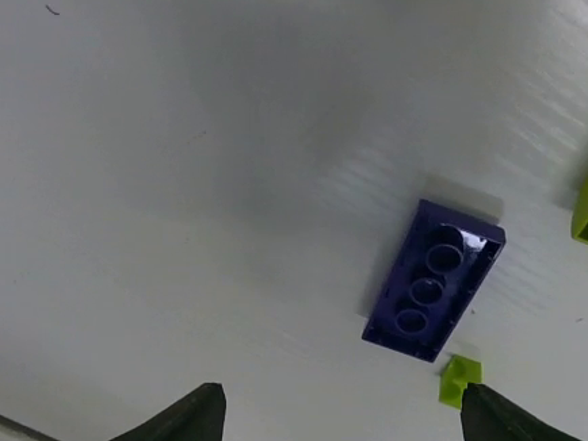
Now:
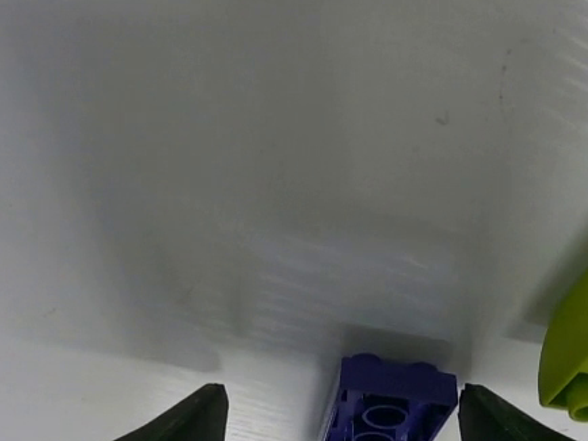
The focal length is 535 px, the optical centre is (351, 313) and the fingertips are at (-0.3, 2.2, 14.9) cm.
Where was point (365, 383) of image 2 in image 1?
[434, 217]
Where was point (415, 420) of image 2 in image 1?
[465, 268]
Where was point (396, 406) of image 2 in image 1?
[455, 246]
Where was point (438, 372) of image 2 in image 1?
[490, 226]
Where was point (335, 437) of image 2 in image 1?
[394, 284]
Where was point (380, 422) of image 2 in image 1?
[437, 267]
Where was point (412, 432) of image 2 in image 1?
[461, 282]
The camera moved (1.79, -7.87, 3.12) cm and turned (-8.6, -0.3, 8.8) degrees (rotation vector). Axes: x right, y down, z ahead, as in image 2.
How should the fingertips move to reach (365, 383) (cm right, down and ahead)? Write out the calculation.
Match in image 1: (434, 217)
Lens distortion: small
Without the rotation = (434, 217) rotated by (8.6, 0.3, -8.8) degrees = (418, 119)
Shift in y = 119 - 383 = -264 px
Pixels from centre = 119 - 313 = -194 px
Depth = (focal length × move down - pixels from centre × move ahead) / shift = (535 × (-7.87) - (-194) × 3.12) / (-264) = (-4210.45 - (-605.28)) / (-264) = -3605.17 / (-264) = 13.7 cm
Right of the camera = (x - centre x) × depth / focal length = (365 - 351) × 13.7 / 535 = 0.4 cm
Down from the camera = (y - centre y) × depth / focal length = (383 - 313) × 13.7 / 535 = 1.8 cm
From the fingertips = (right, down, depth) - fingertips = (0.4, 1.8, 13.7) - (-0.3, 2.2, 14.9) = (0.7, -0.4, -1.2) cm
Between the fingers? maybe
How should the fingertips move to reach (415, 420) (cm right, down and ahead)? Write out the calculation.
Match in image 1: (465, 268)
Lens distortion: small
Without the rotation = (465, 268) rotated by (8.6, 0.3, -8.8) degrees = (456, 168)
Shift in y = 168 - 420 = -252 px
Pixels from centre = 168 - 313 = -145 px
Depth = (focal length × move down - pixels from centre × move ahead) / shift = (535 × (-7.87) - (-145) × 3.12) / (-252) = (-4210.45 - (-452.4)) / (-252) = -3758.05 / (-252) = 14.9 cm
Right of the camera = (x - centre x) × depth / focal length = (415 - 351) × 14.9 / 535 = 1.8 cm
Down from the camera = (y - centre y) × depth / focal length = (420 - 313) × 14.9 / 535 = 3.0 cm
From the fingertips = (right, down, depth) - fingertips = (1.8, 3.0, 14.9) - (-0.3, 2.2, 14.9) = (2.1, 0.8, 0.0) cm
Between the fingers? maybe
